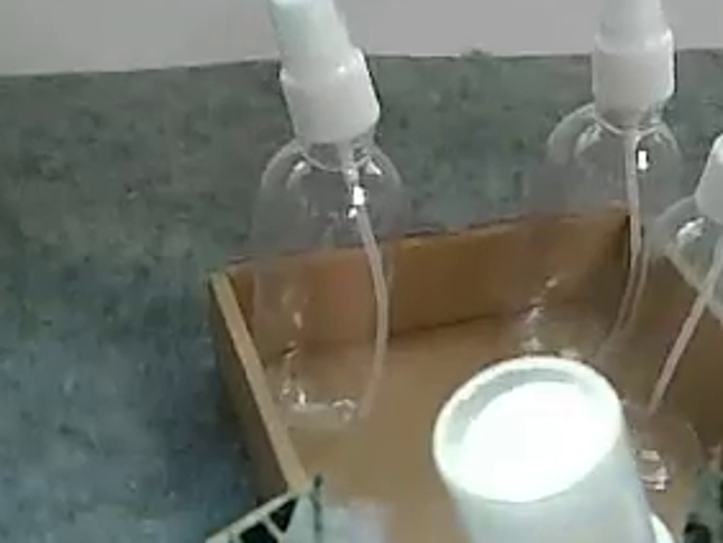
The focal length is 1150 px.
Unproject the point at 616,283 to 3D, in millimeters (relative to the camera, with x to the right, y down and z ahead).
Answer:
(87, 4, 393)

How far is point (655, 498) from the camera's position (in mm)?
350

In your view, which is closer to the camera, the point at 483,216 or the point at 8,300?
the point at 8,300

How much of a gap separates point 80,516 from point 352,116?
0.139 metres

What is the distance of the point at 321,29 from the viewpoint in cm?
27.9

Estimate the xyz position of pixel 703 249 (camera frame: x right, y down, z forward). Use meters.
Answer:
(0.090, -0.006, 0.304)

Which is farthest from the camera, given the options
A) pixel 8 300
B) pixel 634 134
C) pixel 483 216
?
pixel 483 216

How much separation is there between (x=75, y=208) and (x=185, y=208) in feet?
0.130

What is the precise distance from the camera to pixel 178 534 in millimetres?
327

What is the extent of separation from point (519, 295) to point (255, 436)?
0.114 meters

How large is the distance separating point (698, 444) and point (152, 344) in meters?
0.180

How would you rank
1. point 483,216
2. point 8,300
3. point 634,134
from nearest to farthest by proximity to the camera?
point 634,134
point 8,300
point 483,216

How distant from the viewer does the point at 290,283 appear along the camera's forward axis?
0.342 meters

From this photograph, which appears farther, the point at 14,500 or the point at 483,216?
the point at 483,216

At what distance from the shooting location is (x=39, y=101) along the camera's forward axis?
0.475 metres

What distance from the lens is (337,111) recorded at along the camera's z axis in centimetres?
28.8

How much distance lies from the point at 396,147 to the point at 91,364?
6.47 inches

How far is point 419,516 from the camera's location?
338mm

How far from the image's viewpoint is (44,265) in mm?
404

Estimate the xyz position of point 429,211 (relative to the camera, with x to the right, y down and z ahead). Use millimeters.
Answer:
(26, -23, 445)

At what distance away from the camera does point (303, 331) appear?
363mm

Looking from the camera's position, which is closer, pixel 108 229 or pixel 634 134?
pixel 634 134

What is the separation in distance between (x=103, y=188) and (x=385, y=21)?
15.0 cm
